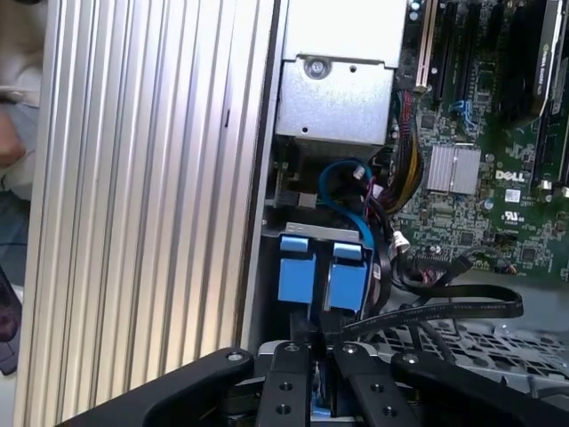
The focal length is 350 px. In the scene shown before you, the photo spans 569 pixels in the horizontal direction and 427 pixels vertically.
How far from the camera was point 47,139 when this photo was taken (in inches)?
15.49

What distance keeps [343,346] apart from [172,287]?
0.30 m

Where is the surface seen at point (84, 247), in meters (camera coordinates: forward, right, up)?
(0.392, -0.225, -0.034)

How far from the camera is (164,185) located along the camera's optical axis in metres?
0.38

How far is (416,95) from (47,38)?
406 millimetres

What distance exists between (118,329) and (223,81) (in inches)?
11.72

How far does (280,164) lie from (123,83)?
0.861ft

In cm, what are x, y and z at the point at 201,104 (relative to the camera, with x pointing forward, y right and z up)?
(37.6, -9.0, 12.1)

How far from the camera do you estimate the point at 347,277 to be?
21.1 cm

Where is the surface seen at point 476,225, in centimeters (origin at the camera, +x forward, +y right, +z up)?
(33.1, 18.2, -0.8)

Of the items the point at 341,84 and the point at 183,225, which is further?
the point at 183,225

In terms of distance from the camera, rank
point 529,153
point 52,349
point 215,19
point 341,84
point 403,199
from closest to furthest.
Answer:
point 341,84
point 403,199
point 529,153
point 215,19
point 52,349

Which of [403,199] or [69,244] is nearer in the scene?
[403,199]

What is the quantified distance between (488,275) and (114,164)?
41.1 cm

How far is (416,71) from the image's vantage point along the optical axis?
32.0 cm

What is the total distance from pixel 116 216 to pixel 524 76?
405 mm

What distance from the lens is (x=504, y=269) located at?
0.33 meters

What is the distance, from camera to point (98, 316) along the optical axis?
15.67 inches

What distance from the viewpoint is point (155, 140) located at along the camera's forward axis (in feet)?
1.25

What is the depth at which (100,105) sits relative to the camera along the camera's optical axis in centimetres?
38.4

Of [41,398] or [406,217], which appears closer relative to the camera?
[406,217]

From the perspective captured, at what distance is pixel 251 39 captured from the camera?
370mm

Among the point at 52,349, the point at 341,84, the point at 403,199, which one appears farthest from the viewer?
the point at 52,349
